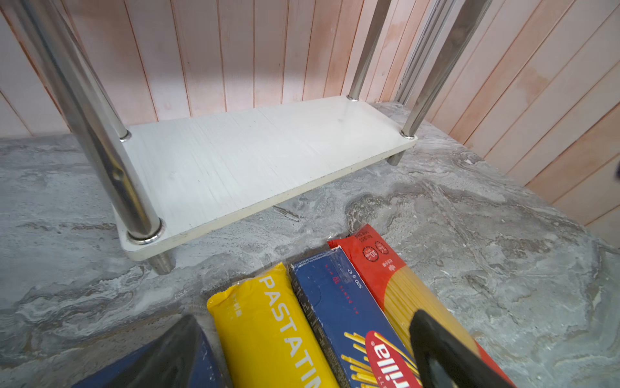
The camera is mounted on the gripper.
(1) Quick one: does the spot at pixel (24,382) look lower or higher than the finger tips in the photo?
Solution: Lower.
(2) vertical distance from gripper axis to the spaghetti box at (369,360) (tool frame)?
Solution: 11.7 cm down.
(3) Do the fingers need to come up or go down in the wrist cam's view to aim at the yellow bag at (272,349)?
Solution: Down.
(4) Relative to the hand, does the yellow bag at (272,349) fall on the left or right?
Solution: Left.
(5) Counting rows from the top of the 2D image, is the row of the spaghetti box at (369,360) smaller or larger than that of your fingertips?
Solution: Larger.
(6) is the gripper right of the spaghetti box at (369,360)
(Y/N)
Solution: N.
